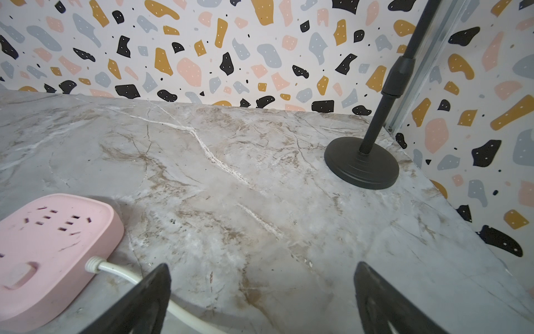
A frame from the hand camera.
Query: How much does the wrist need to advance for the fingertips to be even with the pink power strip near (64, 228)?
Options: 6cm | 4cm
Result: 6cm
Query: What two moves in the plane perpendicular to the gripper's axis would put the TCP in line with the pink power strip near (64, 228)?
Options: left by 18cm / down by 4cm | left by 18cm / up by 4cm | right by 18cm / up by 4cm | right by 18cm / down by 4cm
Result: left by 18cm / down by 4cm
